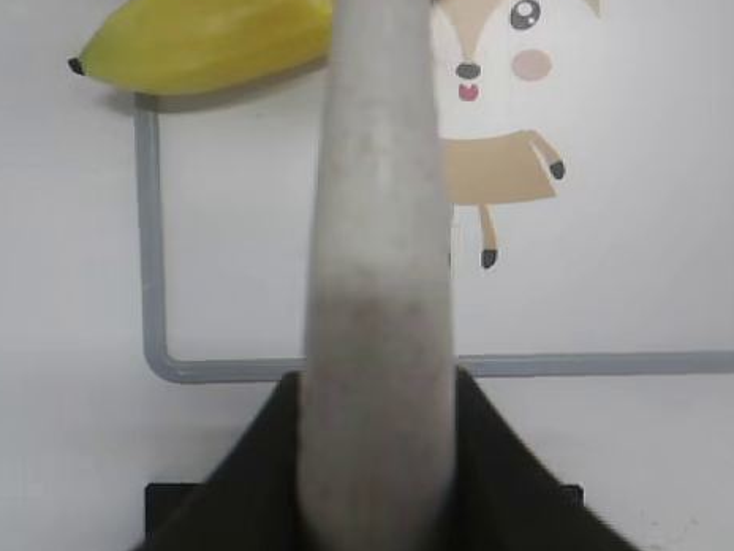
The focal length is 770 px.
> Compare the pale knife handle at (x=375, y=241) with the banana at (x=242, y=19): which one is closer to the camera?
The pale knife handle
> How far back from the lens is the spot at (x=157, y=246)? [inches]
Roughly 10.7 inches
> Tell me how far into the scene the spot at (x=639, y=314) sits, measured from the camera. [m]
Roughly 0.269 metres
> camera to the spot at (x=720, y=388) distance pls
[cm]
Roughly 27.4 centimetres
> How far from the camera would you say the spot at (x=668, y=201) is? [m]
Roughly 0.266 metres
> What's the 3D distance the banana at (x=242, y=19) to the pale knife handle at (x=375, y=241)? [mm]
Roughly 163 millimetres
